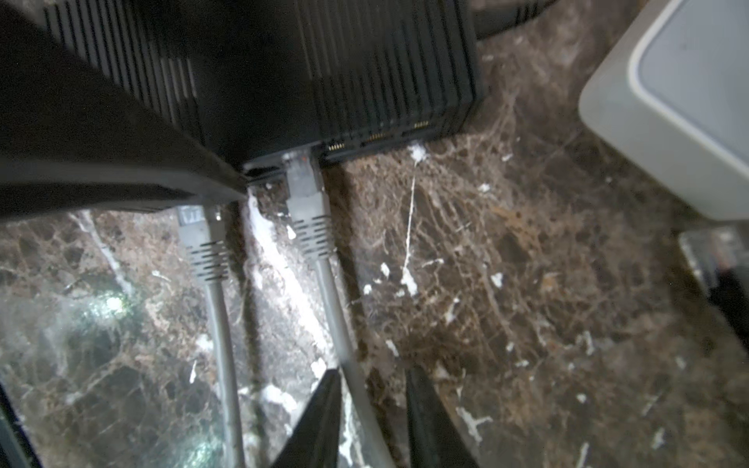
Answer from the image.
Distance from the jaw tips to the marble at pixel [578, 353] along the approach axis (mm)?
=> 7 mm
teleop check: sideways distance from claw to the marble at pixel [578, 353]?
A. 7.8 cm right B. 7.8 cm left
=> A
